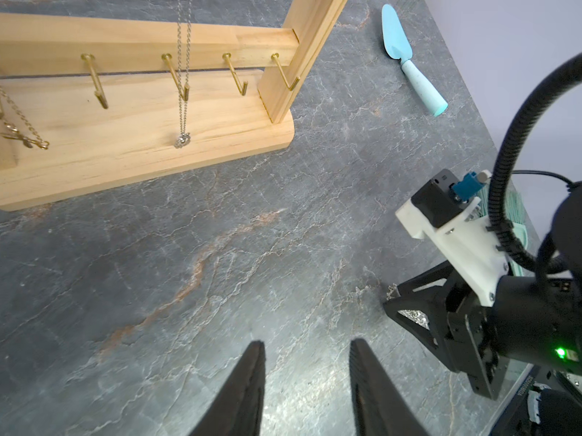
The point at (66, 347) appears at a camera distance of 6.6 inches.
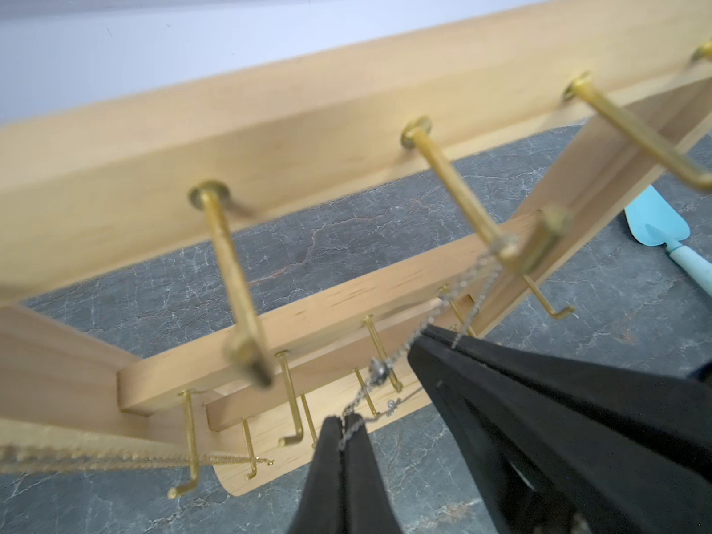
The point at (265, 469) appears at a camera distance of 9.6 inches.
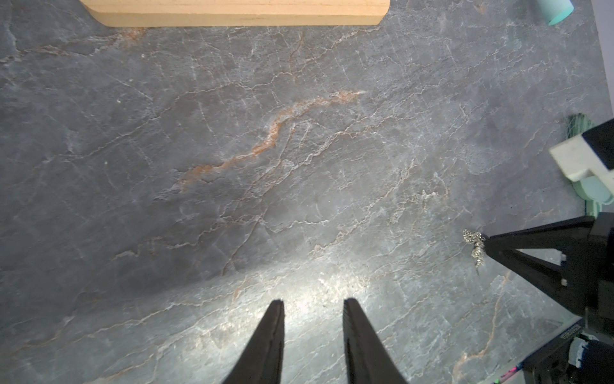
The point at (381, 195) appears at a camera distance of 8.1 inches.
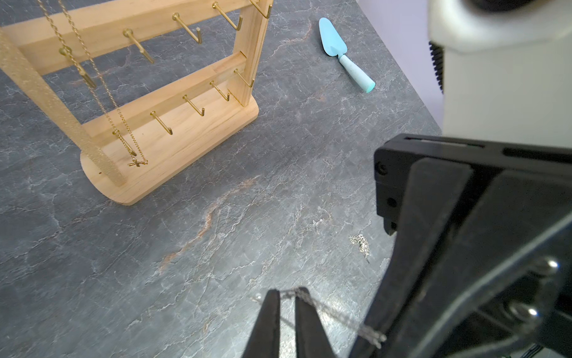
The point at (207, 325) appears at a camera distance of 9.9 inches.
